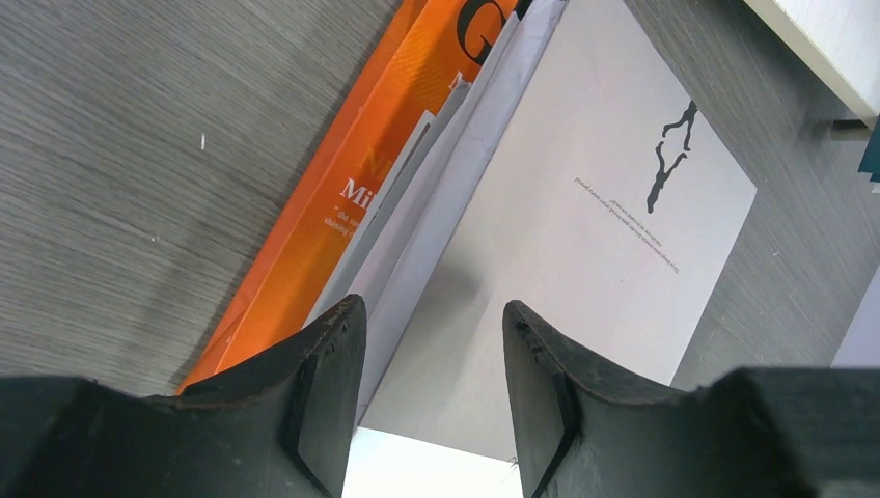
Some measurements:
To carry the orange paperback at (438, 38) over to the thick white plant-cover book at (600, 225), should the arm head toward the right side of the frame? yes
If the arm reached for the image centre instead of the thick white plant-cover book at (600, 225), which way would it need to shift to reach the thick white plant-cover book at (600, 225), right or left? right
